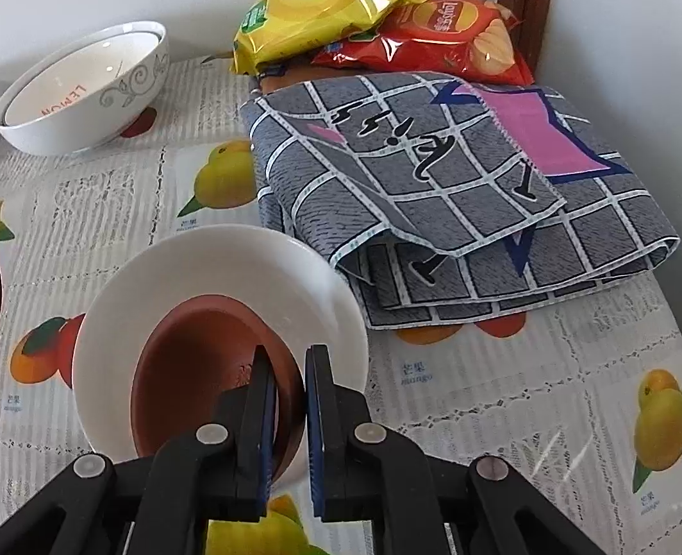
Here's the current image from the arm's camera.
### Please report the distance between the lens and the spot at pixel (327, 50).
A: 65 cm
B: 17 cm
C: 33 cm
C

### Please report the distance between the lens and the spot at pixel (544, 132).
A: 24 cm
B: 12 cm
A

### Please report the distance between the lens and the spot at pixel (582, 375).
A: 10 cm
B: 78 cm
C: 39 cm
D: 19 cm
D

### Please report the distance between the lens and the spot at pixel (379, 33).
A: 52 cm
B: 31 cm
B

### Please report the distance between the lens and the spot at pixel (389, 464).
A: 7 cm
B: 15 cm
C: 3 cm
A

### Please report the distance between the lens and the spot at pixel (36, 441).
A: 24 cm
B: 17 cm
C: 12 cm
B

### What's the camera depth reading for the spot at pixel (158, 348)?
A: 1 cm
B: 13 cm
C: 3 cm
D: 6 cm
B

